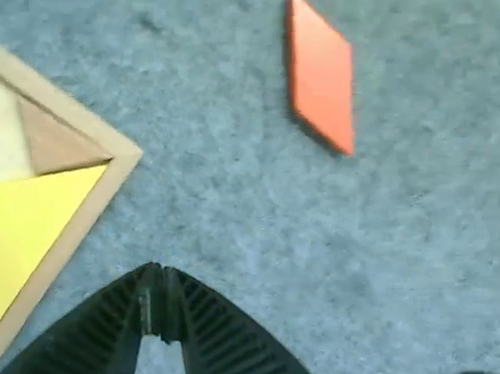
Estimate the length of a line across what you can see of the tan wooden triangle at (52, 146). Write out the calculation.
True size ≈ 2.5 cm
Endpoints: (36, 173), (66, 124)
Size in pixels = √((66 − 36)² + (173 − 124)²) = 57 px
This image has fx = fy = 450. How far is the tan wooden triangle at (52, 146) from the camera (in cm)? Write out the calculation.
Depth = focal length × true size / size in pixels = 450 × 2.5 / 57 = 19.7 cm
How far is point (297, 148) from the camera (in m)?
0.211
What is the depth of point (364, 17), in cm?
20.1
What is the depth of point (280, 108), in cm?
20.7
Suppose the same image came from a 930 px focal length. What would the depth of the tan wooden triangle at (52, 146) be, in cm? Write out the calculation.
Depth = focal length × true size / size in pixels = 930 × 2.5 / 57 = 40.8 cm
